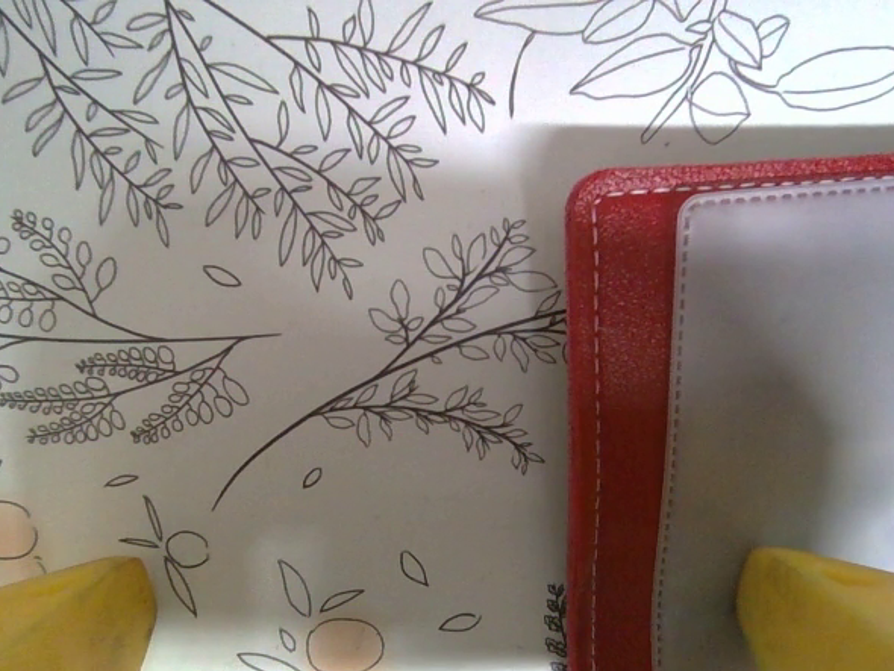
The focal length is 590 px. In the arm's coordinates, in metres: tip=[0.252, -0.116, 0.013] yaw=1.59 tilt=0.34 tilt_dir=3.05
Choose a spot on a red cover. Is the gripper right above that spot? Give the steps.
Red cover: pixel (620, 215)
Going straight down, the gripper lands at: (443, 574)
Gap right in the image ~ 0.024 m
Gap up in the image ~ 0.055 m
Image right, in the arm's axes = (cos(yaw), sin(yaw)) = (cos(1.59), sin(1.59)) = (-0.019, 1.000)
Image up, in the arm's axes = (-sin(yaw), cos(yaw)) = (-1.000, -0.019)
Move = gap right * image right + gap up * image up = 0.024 * (-0.019, 1.000) + 0.055 * (-1.000, -0.019) = (-0.055, 0.023) m
Target = tip + move = (0.252, -0.116) + (-0.055, 0.023) = (0.197, -0.093) m
Length of the move = sqrt((-0.055)**2 + 0.023**2) = 0.060 m
Lined up (within 0.02 m)? 0.060 >= 0.02, so no
